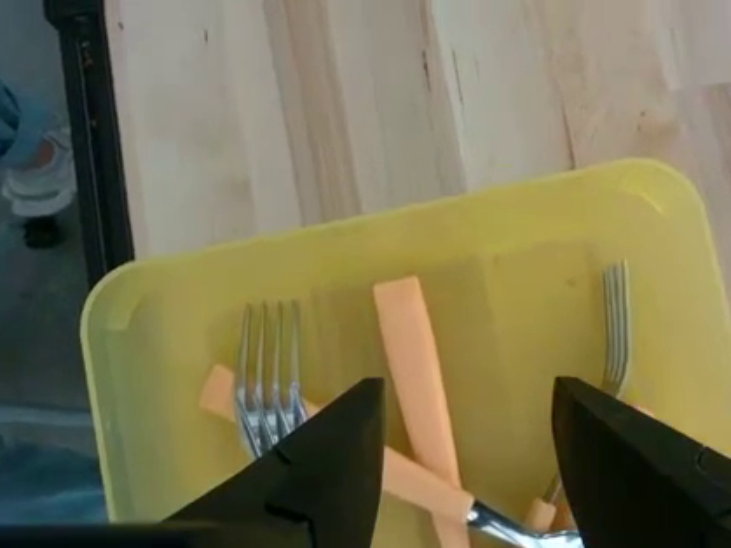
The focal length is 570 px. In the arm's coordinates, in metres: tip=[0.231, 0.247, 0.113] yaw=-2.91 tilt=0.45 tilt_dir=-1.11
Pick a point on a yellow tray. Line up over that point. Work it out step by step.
Yellow tray: pixel (506, 246)
Going straight down, the gripper lands at: (487, 381)
Offset right in the image ≈ 0.008 m
Offset up in the image ≈ 0.053 m
Image right, in the arm's axes = (cos(yaw), sin(yaw)) = (cos(-2.91), sin(-2.91)) = (-0.973, -0.230)
Image up, in the arm's axes = (-sin(yaw), cos(yaw)) = (0.230, -0.973)
Move = offset right · image right + offset up · image up = 0.008 · (-0.973, -0.230) + 0.053 · (0.230, -0.973) = (0.004, -0.053) m
New position = tip + move = (0.231, 0.247) + (0.004, -0.053) = (0.235, 0.194) m
Distance to move = √(0.004² + (-0.053)²) = 0.053 m
Lined up already (within 0.02 m)? 0.053 ≥ 0.02, so no
